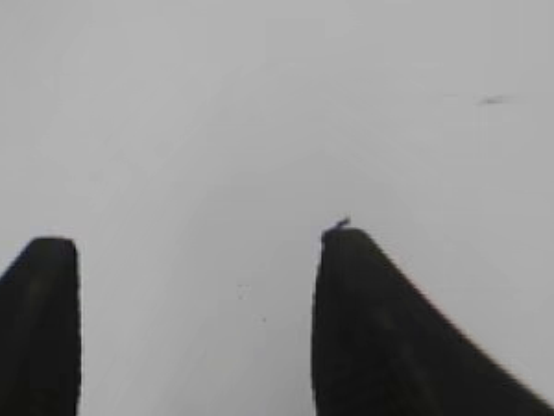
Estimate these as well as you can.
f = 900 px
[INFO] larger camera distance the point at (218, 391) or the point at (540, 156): The point at (540, 156).
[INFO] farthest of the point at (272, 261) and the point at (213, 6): The point at (213, 6).
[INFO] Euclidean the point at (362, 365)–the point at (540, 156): 29.8 cm.
